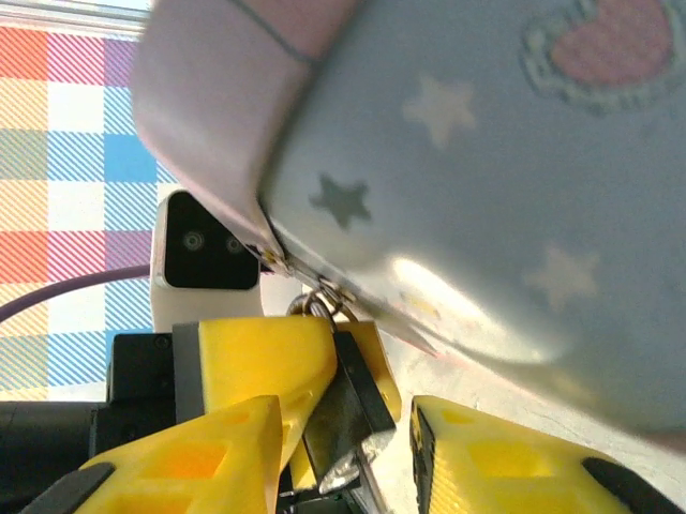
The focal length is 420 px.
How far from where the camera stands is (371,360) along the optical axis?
0.10m

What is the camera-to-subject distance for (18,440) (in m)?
0.18

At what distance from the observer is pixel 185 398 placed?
10.8 centimetres

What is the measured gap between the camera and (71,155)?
725 mm

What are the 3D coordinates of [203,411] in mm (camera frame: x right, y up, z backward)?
(-31, -36, -98)

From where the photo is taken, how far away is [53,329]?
691mm

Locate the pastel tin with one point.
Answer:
(482,161)

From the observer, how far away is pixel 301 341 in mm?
99

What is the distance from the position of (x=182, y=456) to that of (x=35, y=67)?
2.923 ft

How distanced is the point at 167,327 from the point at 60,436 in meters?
0.08

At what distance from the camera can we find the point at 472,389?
25.9 centimetres

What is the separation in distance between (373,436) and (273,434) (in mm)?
23

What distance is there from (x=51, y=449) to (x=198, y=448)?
15.5 cm

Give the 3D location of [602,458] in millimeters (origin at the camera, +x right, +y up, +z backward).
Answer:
(41, -31, -64)

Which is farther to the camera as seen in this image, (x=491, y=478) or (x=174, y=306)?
(x=174, y=306)

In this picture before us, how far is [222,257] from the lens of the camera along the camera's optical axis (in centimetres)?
18.0

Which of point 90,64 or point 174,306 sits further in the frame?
point 90,64

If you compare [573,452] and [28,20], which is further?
[28,20]
